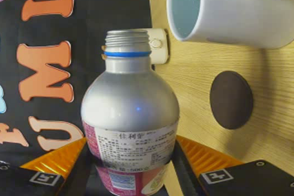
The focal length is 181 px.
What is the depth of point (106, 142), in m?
0.100
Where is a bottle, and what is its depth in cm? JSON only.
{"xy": [130, 111], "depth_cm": 9.4}
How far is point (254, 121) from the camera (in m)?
0.141
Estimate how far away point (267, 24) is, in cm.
8.4
